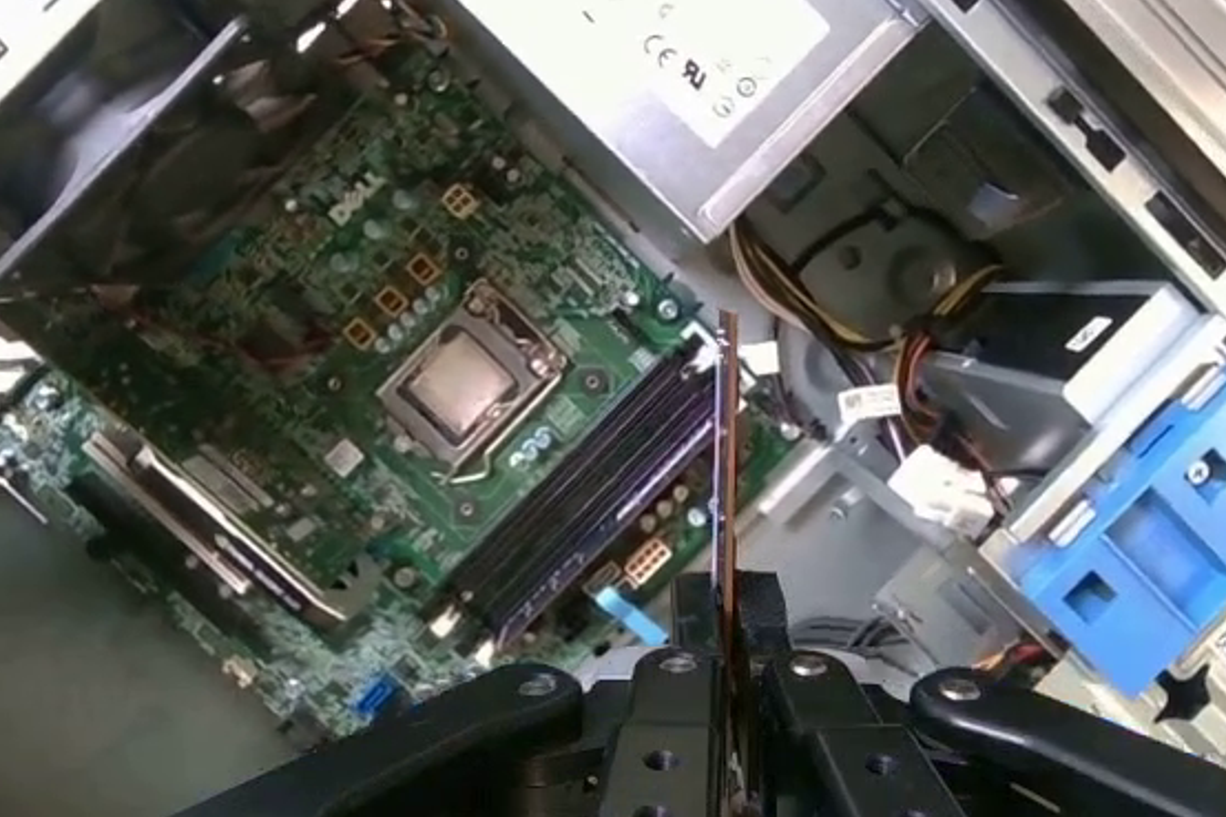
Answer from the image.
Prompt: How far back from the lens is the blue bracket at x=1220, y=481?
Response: ~222 mm

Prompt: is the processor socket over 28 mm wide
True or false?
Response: True

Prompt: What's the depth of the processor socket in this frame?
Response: ~359 mm

